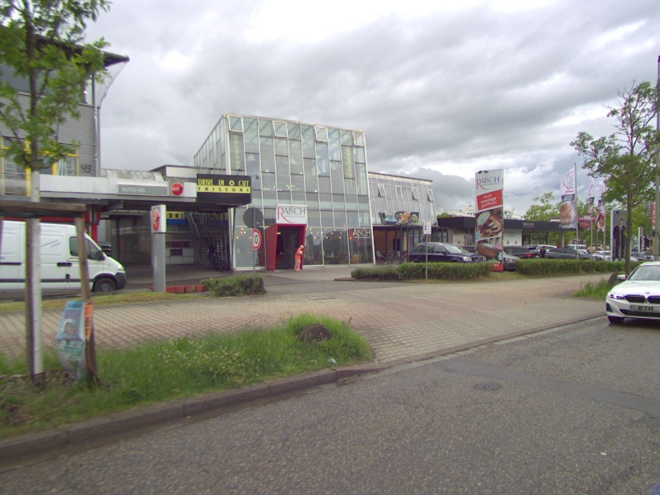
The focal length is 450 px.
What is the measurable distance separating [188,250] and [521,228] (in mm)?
40069

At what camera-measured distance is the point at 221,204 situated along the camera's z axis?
99.9 feet

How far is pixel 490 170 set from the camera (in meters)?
25.5

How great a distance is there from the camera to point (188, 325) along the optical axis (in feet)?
25.7

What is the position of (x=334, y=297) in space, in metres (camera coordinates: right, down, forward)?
(0.12, 1.34, 12.48)

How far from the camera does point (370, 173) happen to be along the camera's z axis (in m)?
41.4

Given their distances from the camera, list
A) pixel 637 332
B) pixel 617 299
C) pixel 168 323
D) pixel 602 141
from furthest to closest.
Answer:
pixel 602 141 → pixel 617 299 → pixel 637 332 → pixel 168 323

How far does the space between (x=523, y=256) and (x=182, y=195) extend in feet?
63.0

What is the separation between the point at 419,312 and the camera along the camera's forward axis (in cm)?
1050

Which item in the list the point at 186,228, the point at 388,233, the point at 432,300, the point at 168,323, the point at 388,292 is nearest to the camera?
the point at 168,323

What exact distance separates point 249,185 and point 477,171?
1308cm

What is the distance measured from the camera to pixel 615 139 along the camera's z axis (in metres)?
17.8

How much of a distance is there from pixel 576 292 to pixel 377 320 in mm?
10396

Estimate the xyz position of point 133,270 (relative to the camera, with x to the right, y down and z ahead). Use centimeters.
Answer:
(-1364, 157, 3080)

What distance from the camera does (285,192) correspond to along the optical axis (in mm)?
32195

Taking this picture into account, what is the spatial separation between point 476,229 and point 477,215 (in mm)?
732

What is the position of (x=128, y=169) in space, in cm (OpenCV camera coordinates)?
(-1622, -601, 3582)

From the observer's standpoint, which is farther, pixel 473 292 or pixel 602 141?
pixel 602 141

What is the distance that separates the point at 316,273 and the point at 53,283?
15.3m

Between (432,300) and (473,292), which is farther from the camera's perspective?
(473,292)

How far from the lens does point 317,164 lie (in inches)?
1330

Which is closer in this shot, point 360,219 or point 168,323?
point 168,323

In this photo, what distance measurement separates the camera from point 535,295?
14.9m
